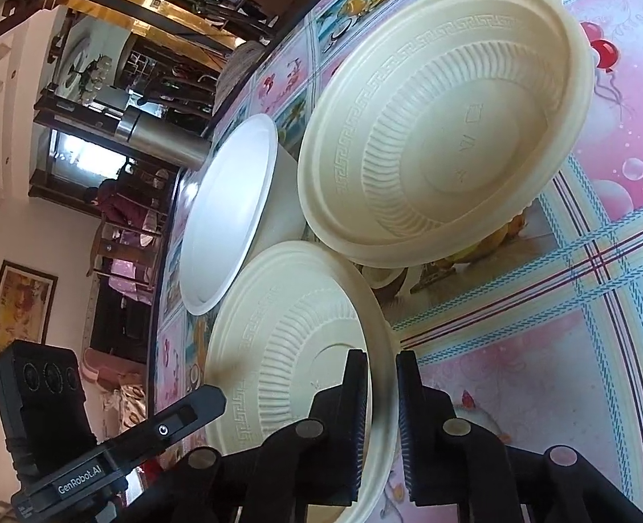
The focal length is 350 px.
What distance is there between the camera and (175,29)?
8.349 feet

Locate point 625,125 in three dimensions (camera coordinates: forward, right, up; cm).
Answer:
(9.2, 11.8, 5.6)

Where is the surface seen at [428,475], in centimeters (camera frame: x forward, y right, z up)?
(6.3, 2.2, -4.7)

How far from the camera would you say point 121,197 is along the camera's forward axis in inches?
109.31

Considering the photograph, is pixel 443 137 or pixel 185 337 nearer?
pixel 443 137

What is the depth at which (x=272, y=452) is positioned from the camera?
71 mm

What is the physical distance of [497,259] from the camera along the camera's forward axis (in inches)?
5.10

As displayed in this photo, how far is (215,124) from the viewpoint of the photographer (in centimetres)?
64.5

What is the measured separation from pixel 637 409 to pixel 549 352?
0.04 m

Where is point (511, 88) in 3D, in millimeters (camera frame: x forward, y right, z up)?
(140, 90, 87)

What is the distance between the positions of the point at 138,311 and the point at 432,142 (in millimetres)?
4573

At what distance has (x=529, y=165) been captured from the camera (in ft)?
0.27

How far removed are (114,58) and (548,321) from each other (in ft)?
22.45

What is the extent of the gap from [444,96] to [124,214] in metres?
3.06

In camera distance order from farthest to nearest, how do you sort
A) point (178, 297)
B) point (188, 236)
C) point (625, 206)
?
point (178, 297) > point (188, 236) > point (625, 206)

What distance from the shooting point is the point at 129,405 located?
3.22 m

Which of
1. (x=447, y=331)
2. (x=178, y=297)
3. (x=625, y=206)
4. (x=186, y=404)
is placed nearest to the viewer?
(x=625, y=206)

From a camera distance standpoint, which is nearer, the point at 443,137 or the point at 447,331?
the point at 447,331

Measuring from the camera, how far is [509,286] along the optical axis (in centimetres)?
12.2

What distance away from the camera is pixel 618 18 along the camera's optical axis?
94 millimetres

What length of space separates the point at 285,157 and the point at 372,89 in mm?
66

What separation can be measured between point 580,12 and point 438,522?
10.37 inches

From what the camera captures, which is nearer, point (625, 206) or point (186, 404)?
point (625, 206)
